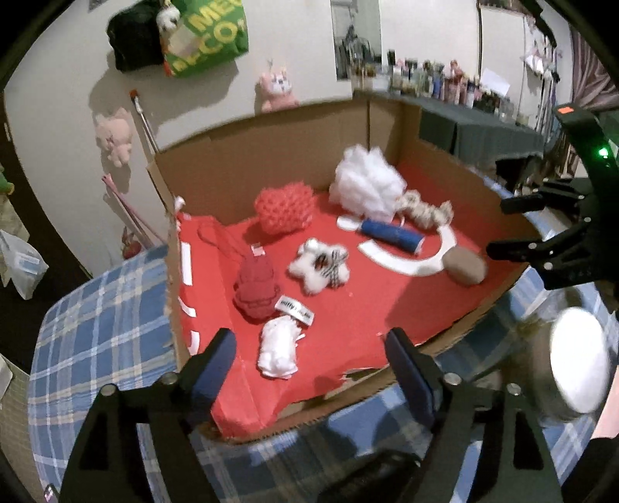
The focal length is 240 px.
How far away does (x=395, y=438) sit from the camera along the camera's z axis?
0.14 metres

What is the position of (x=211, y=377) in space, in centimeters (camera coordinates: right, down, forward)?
(-3.8, 4.2, 7.9)

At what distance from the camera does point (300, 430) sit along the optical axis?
0.15 metres

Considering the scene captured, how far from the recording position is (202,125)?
865 mm

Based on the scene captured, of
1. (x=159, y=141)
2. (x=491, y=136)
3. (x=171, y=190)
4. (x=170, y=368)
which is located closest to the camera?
(x=170, y=368)

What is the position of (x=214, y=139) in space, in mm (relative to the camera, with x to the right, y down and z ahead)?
(-108, -146, 224)

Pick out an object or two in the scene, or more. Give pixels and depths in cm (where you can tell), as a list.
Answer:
- white plush (279, 348): 17.6 cm
- jar (571, 368)
- desk (100, 325)
- red plush (258, 288): 20.4 cm

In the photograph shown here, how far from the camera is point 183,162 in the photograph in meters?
0.22

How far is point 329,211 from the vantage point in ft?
1.02

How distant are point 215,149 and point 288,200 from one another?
0.11m

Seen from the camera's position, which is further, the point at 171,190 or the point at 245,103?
the point at 245,103

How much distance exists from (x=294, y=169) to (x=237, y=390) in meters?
0.27

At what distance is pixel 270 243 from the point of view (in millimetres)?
283

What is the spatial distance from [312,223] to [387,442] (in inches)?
10.04

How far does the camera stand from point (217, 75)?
28.41 inches

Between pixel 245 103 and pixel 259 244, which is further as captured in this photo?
pixel 245 103

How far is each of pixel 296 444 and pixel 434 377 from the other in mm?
132

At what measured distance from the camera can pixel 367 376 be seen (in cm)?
16.3
